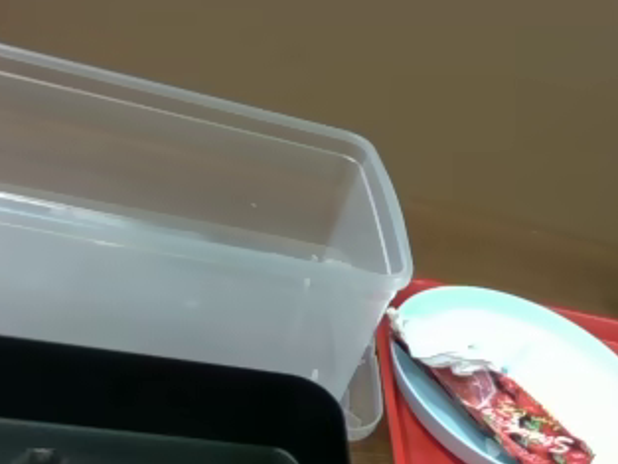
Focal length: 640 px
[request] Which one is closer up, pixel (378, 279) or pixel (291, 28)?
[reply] Pixel (378, 279).
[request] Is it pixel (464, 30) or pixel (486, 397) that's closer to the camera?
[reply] Pixel (486, 397).
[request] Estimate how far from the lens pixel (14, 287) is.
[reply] 28.8 centimetres.
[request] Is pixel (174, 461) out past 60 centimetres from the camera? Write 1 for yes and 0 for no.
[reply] 0
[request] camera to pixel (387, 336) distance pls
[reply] 39.2 centimetres.
